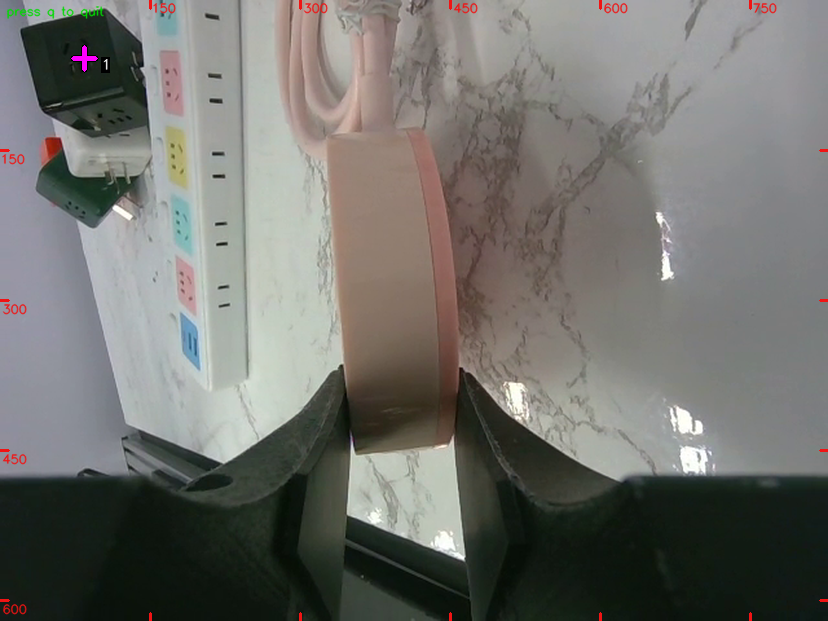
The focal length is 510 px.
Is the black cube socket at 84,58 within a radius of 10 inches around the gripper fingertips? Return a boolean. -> false
